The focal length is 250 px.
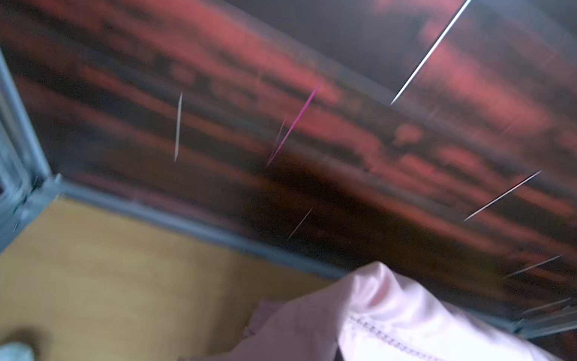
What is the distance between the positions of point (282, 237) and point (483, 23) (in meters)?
0.431

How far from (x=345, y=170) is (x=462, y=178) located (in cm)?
16.2

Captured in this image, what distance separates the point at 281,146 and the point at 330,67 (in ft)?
0.400

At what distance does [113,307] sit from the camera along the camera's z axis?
1.295ft

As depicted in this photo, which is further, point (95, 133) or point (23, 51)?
point (95, 133)

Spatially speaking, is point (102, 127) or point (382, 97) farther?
point (102, 127)

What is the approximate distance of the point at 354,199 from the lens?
404mm

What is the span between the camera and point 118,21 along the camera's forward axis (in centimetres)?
27.3

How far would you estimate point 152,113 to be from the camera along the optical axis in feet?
1.140

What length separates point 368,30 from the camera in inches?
9.23

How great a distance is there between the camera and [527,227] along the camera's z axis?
0.391m

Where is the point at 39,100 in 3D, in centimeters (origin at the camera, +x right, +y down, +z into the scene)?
(-33.8, -10.3, 36.6)

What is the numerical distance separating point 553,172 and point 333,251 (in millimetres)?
370

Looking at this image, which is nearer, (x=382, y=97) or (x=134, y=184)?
(x=382, y=97)

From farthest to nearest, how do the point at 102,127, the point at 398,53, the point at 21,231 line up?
1. the point at 21,231
2. the point at 102,127
3. the point at 398,53

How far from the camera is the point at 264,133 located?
1.111 ft

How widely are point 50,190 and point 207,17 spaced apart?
43.3 centimetres

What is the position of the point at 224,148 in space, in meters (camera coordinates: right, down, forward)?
(-0.090, -0.043, 0.370)

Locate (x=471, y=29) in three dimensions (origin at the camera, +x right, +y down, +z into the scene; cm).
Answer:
(16.8, -13.0, 21.9)

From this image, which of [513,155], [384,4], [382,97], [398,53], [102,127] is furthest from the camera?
[102,127]

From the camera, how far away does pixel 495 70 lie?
0.239 m

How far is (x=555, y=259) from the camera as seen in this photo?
0.446 meters

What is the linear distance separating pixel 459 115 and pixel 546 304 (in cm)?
64.6
